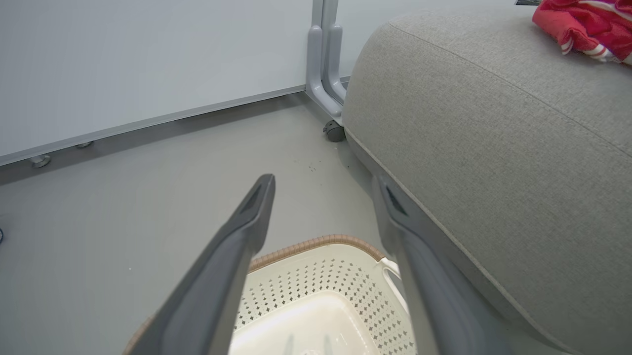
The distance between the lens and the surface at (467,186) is 31.2 centimetres.
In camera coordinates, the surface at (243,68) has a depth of 58.2 centimetres.
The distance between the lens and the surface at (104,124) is 49.5 centimetres.
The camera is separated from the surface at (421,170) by 37.0 centimetres.
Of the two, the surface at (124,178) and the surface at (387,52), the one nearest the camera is the surface at (387,52).
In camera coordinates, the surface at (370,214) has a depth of 51.1 centimetres.
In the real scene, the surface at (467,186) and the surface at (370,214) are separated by 22.9 centimetres, point to point.
